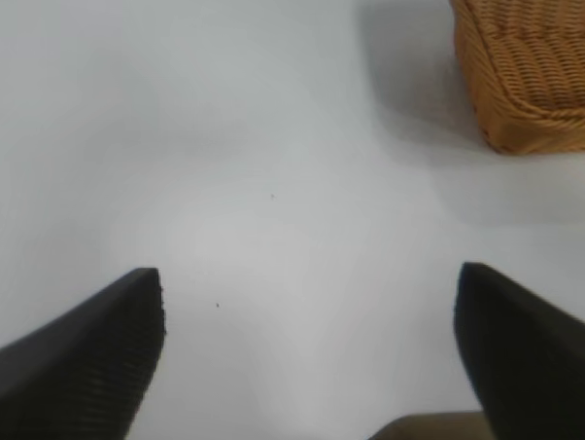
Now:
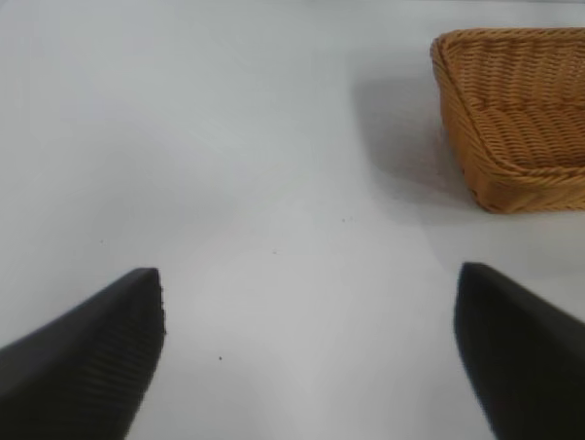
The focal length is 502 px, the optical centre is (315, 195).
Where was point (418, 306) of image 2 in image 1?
[421, 253]
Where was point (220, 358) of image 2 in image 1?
[216, 306]
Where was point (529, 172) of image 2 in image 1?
[549, 115]
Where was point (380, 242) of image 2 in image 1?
[383, 185]
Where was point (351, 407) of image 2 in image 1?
[349, 356]
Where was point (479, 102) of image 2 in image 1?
[496, 30]
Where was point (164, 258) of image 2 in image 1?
[156, 201]
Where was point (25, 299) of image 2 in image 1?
[12, 243]
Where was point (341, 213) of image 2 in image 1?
[343, 153]
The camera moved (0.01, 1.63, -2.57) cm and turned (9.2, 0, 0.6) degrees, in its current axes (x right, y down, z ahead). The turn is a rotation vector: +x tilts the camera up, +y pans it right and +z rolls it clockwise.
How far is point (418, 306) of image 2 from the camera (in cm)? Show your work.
In image 1: (421, 253)
Lens distortion: small
Corrected for the turn = (421, 253) rotated by (-9.2, 0, -0.6) degrees = (425, 336)
Disparity in y = 336 − 306 = 30 px
Pixels from centre = 336 − 195 = 141 px
Depth = (focal length × move down − pixels from centre × move ahead) ÷ disparity = (502 × 1.63 − 141 × (-2.57)) ÷ 30 = (818.26 − (-362.37)) ÷ 30 = 1180.63 ÷ 30 = 39.4 cm
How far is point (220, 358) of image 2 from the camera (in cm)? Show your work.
In image 1: (216, 306)
Lens distortion: small
Corrected for the turn = (216, 306) rotated by (-9.2, 0, -0.6) degrees = (213, 396)
Disparity in y = 396 − 358 = 38 px
Pixels from centre = 396 − 195 = 201 px
Depth = (focal length × move down − pixels from centre × move ahead) ÷ disparity = (502 × 1.63 − 201 × (-2.57)) ÷ 38 = (818.26 − (-516.57)) ÷ 38 = 1334.83 ÷ 38 = 35.1 cm
